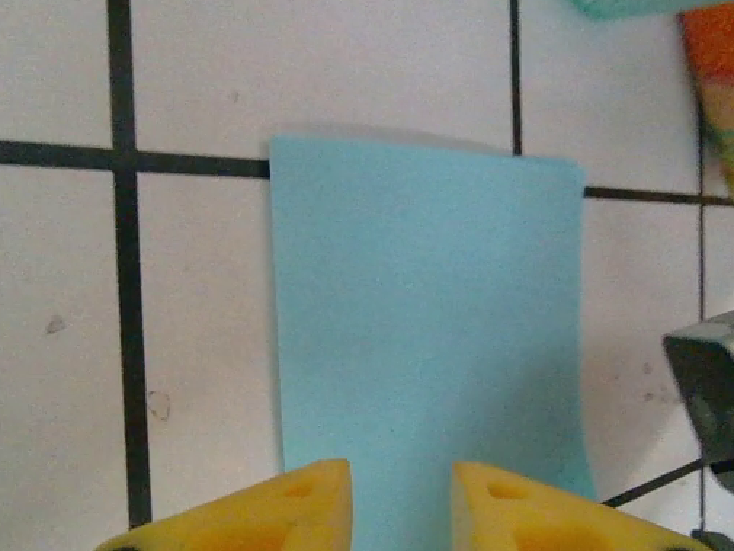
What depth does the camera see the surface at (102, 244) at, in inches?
4.0 in
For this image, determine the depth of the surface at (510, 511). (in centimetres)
7.1 cm
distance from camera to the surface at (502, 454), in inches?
6.1 in
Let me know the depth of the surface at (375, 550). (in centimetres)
13.2 cm
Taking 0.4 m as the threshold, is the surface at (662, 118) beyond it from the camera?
no
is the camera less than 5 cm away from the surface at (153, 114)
no
